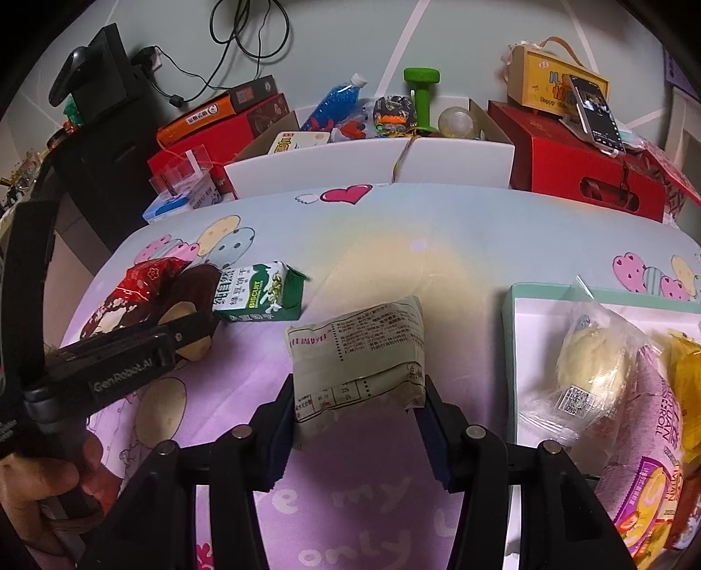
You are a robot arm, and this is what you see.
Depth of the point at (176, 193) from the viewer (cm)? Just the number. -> 40.3
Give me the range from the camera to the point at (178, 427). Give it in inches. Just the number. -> 6.1
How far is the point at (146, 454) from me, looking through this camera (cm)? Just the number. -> 14.3
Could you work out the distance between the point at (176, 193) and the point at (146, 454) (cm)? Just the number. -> 46.4
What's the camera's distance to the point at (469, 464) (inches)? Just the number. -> 2.6
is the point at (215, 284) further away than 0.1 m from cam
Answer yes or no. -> Yes
